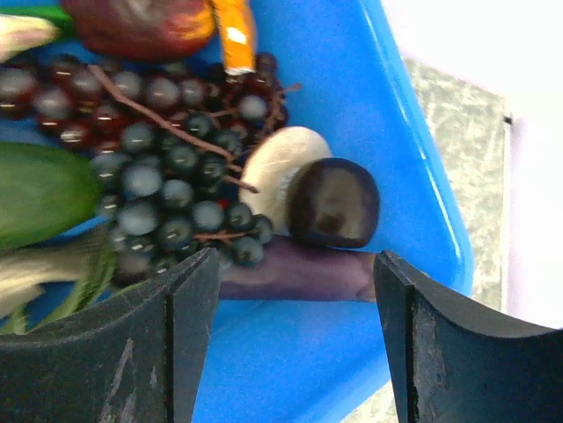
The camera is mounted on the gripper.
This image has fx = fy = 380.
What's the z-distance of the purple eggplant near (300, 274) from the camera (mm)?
240 mm

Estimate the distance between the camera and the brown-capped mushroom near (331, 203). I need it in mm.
228 mm

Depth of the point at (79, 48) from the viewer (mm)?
243 mm

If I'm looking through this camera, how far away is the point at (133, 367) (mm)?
80 mm

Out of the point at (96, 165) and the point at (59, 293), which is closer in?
the point at (96, 165)

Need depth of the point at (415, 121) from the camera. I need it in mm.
222 mm

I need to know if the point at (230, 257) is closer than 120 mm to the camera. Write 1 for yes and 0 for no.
0

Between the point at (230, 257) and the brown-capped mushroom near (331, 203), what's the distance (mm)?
67 mm

